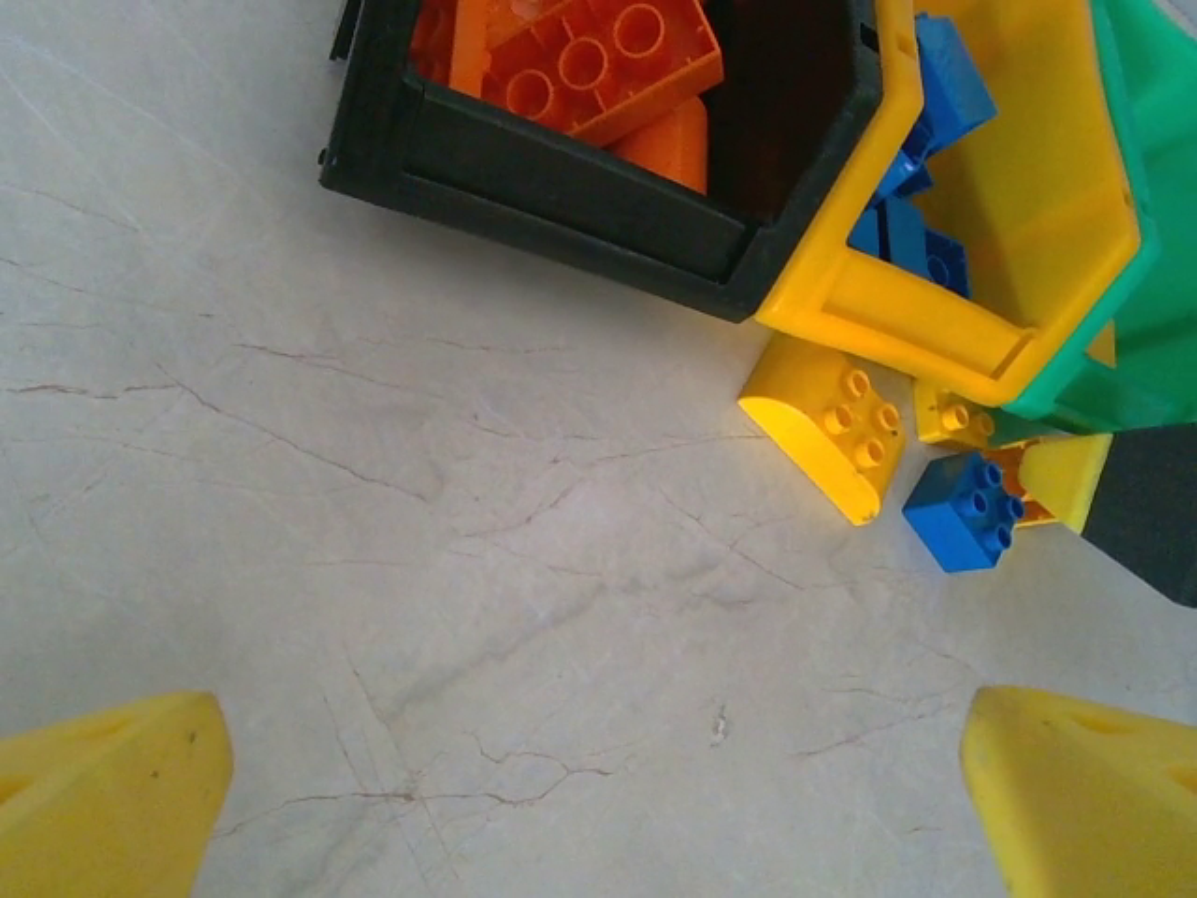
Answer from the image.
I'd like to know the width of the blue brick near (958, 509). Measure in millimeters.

Around 35 mm, I'd say.

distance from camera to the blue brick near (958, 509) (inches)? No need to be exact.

That's 10 in.

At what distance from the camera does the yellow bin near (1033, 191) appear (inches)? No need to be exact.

Looks like 10 in.

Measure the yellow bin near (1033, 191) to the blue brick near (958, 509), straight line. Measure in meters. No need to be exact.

Best guess: 0.12 m.

